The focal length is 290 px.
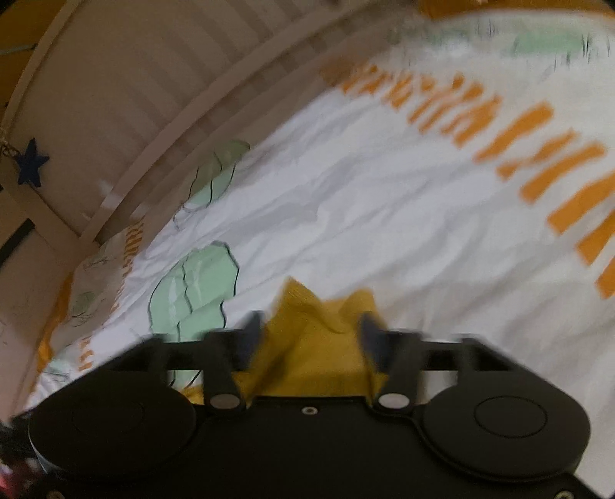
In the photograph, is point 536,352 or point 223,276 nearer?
point 536,352

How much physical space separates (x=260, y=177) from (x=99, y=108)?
0.927 m

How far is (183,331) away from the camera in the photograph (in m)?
0.318

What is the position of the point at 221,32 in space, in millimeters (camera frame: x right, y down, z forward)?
(-297, -731, 707)

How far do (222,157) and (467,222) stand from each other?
27.63 inches

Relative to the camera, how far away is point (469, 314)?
135 millimetres

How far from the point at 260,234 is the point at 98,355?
50.6 cm

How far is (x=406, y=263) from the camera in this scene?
0.602ft

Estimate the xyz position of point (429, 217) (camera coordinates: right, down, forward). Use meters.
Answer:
(0.085, -0.025, 0.192)

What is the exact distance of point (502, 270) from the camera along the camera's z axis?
0.135 metres

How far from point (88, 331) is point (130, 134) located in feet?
2.396

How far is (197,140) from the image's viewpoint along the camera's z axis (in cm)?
93.6

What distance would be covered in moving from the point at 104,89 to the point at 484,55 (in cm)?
117.5

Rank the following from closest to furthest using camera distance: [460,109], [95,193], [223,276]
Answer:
[460,109] → [223,276] → [95,193]

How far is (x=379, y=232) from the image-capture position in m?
0.215

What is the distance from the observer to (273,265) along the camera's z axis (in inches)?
10.95

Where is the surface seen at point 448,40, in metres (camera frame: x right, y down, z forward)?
(0.255, -0.395, 0.376)

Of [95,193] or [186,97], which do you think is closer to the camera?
[186,97]

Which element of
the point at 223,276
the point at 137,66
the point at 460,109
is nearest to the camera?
the point at 460,109

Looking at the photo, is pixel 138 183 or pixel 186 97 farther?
pixel 138 183

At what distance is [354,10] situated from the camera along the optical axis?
0.671 metres

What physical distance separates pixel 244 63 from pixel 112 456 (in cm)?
99.6

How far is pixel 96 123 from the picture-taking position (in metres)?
0.809
